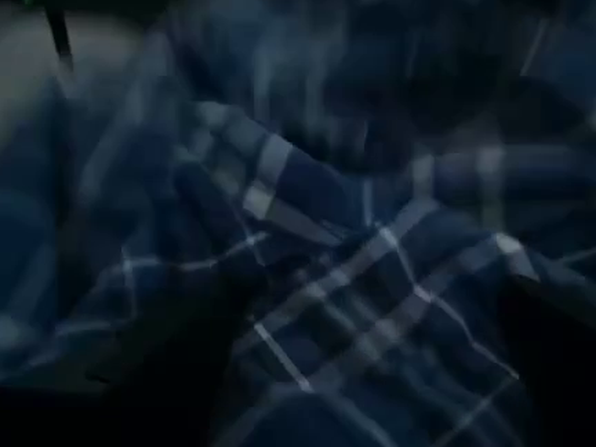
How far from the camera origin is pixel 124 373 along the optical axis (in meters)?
0.063

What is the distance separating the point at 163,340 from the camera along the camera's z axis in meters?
0.073

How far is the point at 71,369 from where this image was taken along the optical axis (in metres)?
0.064

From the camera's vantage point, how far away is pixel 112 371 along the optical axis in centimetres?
6.3
